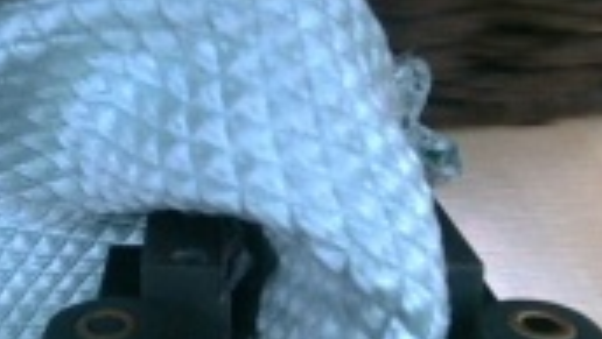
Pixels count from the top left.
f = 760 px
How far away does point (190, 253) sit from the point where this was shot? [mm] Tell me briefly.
It's 76 mm away.
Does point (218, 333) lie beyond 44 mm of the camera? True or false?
true
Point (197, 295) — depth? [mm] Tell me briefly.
I'd say 75 mm.
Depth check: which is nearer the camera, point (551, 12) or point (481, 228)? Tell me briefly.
Point (551, 12) is closer to the camera.
